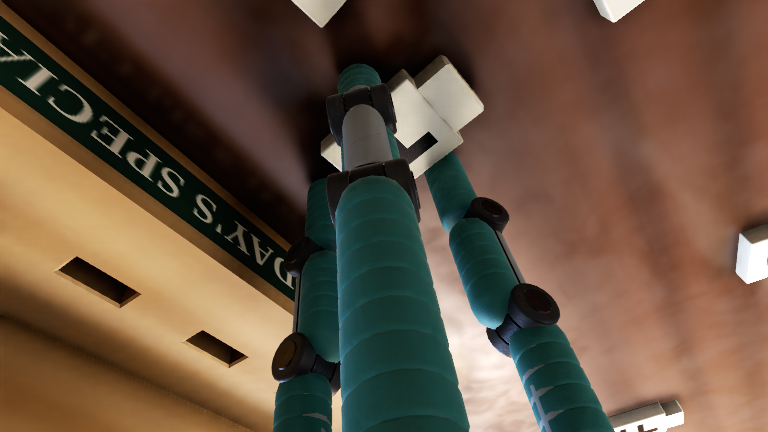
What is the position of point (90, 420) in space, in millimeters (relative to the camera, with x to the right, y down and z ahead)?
(-116, 81, 179)

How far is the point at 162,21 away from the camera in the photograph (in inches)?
5.91

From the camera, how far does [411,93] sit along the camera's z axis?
0.534 ft

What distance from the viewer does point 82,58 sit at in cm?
15.5

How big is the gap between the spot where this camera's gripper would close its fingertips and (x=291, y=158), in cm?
3.9

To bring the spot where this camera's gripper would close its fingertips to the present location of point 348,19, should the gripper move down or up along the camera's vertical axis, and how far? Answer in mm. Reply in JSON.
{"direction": "up", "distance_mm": 49}

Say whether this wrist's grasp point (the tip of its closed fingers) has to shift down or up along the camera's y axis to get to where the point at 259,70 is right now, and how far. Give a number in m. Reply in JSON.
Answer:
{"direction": "up", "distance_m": 0.034}

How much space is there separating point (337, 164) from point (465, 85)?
0.06 m

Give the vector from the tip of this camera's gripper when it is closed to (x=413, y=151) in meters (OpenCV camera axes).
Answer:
(0.013, -0.007, 0.003)

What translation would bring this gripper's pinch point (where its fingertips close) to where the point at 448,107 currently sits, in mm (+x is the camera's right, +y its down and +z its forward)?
(26, -22, -7)

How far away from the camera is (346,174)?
95mm

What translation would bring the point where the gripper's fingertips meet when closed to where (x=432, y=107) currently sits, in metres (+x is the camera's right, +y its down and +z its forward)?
(0.020, -0.021, -0.008)

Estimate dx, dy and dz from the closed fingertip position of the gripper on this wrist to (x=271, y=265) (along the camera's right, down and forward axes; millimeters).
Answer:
(-46, 40, 19)

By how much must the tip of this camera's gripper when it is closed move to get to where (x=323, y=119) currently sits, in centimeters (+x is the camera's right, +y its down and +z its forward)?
(-2.2, -1.9, 0.3)

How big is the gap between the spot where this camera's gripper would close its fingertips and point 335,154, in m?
0.02

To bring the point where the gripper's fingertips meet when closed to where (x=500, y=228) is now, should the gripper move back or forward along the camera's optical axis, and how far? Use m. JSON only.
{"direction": "back", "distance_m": 0.018}

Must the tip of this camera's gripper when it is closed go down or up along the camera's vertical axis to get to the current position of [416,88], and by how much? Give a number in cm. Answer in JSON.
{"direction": "up", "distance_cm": 2.7}

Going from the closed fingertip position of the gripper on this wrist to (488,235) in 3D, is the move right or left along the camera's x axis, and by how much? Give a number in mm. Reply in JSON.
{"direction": "right", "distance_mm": 36}

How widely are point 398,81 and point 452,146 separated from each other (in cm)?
3.4

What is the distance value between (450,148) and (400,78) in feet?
0.11
